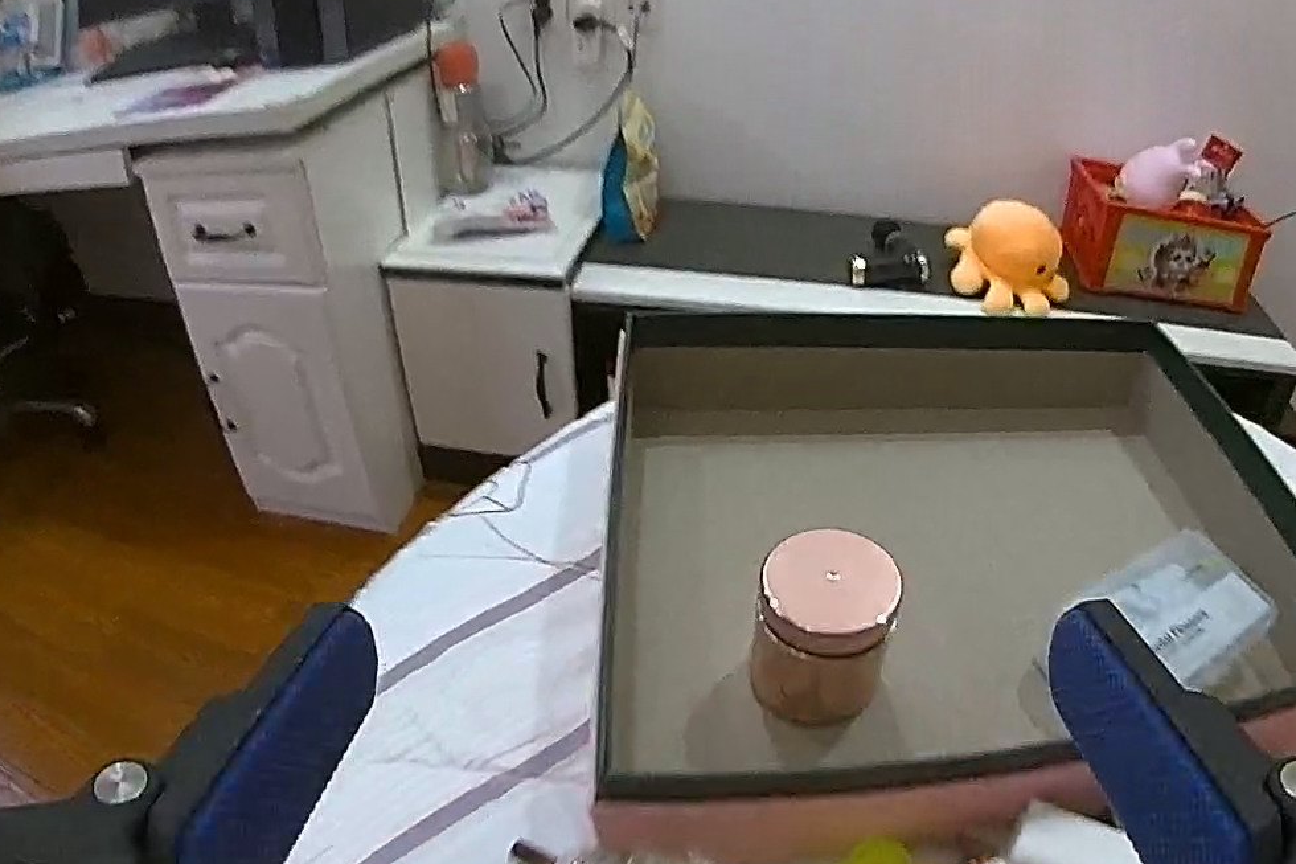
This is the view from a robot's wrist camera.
<question>The orange plush would vanish from the frame earliest under a pan in which direction, left or right?</question>
<answer>Left.</answer>
<question>Taking the top-left corner as the origin, which would have the maximum y pixel coordinate, the rose-lidded jar or the orange plush?</question>
<answer>The rose-lidded jar.</answer>
<question>If a point cloud filter discards everything beyond a cutoff distance, which of the orange plush or the rose-lidded jar could survive while the other is cut?</question>
<answer>The rose-lidded jar.</answer>
<question>If the rose-lidded jar and the orange plush were lined up directly in front of the lens without changing how far each is from it, which would be at least partly hidden, the orange plush or the rose-lidded jar?</question>
<answer>The orange plush.</answer>
<question>To slide the orange plush toward the centre of the photo, which side of it should I push, right or left?</question>
<answer>Right.</answer>
